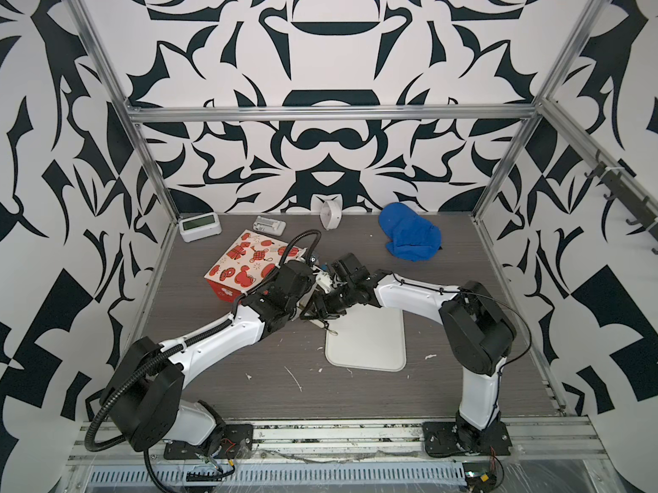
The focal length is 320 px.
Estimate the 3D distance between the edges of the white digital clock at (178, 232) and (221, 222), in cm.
14.9
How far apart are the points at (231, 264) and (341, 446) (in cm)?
54.6
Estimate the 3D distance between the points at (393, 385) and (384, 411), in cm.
6.8
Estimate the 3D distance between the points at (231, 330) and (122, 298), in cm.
60.7
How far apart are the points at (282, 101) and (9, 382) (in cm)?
88.7
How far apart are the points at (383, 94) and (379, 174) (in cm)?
28.8
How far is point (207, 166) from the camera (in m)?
1.114
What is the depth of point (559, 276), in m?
0.869
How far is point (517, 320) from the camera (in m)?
0.983
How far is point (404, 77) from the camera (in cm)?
89.2
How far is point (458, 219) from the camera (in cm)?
123.2
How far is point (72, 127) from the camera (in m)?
0.756
